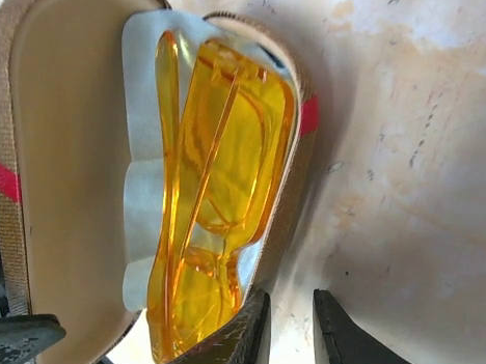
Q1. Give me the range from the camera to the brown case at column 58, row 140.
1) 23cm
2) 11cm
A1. 2) 11cm

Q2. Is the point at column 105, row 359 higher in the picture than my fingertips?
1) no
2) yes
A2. 1) no

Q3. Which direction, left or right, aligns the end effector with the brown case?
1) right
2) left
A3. 2) left

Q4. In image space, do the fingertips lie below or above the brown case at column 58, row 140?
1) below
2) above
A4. 1) below

